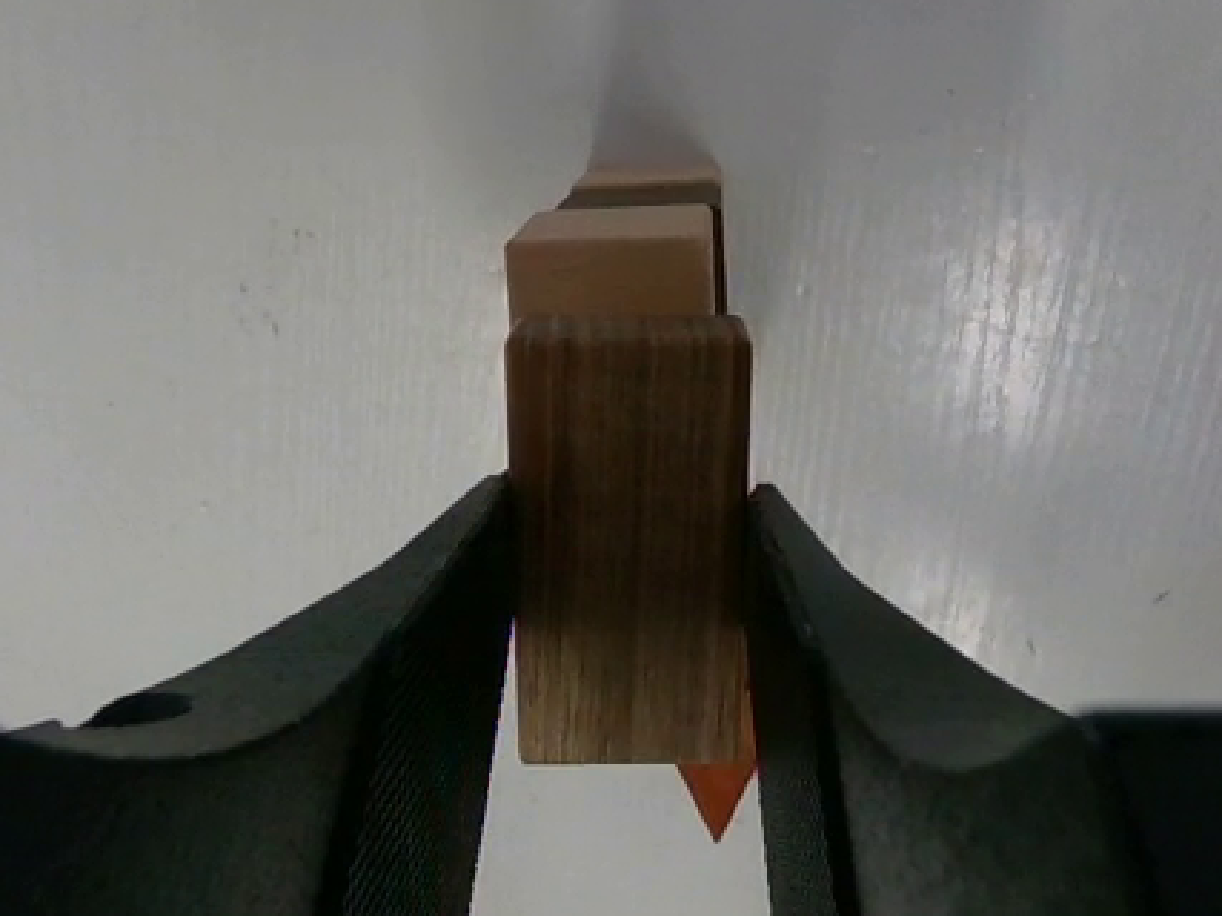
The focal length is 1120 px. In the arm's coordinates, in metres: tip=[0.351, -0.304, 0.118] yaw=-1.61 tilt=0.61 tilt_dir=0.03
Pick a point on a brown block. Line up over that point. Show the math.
Brown block: at (625, 427)
Where the gripper would land: (626, 503)
Offset right in the picture ≈ 0.001 m
Offset up in the picture ≈ 0.012 m
Picture right, in the arm's axes = (cos(yaw), sin(yaw)) = (cos(-1.61), sin(-1.61)) = (-0.039, -0.999)
Picture up, in the arm's axes = (-sin(yaw), cos(yaw)) = (0.999, -0.039)
Move = offset right × picture right + offset up × picture up = 0.001 × (-0.039, -0.999) + 0.012 × (0.999, -0.039) = (0.012, -0.001) m
New position = tip + move = (0.351, -0.304) + (0.012, -0.001) = (0.363, -0.305) m
Distance to move = √(0.012² + (-0.001)²) = 0.012 m
Lined up already (within 0.02 m)? 0.012 < 0.02, so yes
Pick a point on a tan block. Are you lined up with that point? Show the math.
Tan block: at (611, 264)
Where the gripper would land: (626, 503)
Offset right in the picture ≈ -0.004 m
Offset up in the picture ≈ 0.029 m
Picture right, in the arm's axes = (cos(yaw), sin(yaw)) = (cos(-1.61), sin(-1.61)) = (-0.039, -0.999)
Picture up, in the arm's axes = (-sin(yaw), cos(yaw)) = (0.999, -0.039)
Move = offset right × picture right + offset up × picture up = -0.004 × (-0.039, -0.999) + 0.029 × (0.999, -0.039) = (0.029, 0.003) m
New position = tip + move = (0.351, -0.304) + (0.029, 0.003) = (0.380, -0.301) m
Distance to move = √(0.029² + 0.003²) = 0.029 m
Lined up (within 0.02 m)? 0.029 ≥ 0.02, so no
